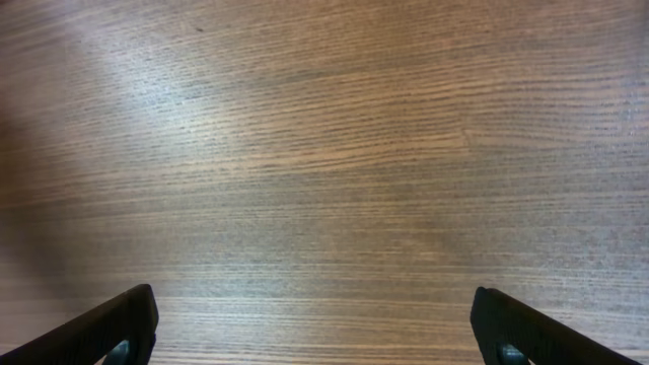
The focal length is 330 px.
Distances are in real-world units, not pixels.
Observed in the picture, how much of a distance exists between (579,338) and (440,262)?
128mm

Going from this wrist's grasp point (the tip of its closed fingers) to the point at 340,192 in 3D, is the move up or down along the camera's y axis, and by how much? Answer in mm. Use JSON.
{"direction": "up", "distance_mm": 29}

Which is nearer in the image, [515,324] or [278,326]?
[515,324]

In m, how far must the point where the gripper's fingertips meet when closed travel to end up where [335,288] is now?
0.12

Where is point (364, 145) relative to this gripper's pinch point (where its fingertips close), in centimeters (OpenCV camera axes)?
(2.4, -5.5, 8.9)

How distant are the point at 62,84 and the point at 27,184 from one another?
8.2cm

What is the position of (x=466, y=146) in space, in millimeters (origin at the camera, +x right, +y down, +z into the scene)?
(77, -18, 174)

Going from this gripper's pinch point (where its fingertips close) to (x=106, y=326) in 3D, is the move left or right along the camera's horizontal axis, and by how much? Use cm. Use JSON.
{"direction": "left", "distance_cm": 4.6}

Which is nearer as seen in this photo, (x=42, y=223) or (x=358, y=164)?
(x=358, y=164)

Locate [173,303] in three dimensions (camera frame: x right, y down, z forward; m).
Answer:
(-0.106, 0.088, 0.235)

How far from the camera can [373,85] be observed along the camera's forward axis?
175 millimetres

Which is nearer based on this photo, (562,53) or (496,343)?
(496,343)

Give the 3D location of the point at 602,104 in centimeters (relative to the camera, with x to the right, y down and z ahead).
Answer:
(13.6, -3.7, 15.7)

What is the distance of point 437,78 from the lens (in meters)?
0.17

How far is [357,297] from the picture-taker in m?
0.21

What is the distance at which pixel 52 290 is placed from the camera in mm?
255

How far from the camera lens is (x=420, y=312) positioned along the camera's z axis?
0.658 feet

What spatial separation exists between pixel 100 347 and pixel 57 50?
217 mm

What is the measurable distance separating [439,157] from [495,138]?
2.9 cm

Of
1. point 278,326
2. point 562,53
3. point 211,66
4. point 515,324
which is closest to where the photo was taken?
point 515,324

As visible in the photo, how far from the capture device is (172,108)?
0.657ft

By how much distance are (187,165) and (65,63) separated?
102mm

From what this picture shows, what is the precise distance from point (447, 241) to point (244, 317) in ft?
0.47

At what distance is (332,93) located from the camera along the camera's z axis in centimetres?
18.0

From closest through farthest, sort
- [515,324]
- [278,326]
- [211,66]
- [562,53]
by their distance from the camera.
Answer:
[515,324], [562,53], [211,66], [278,326]

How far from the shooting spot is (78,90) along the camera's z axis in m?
0.21

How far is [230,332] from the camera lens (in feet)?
0.76
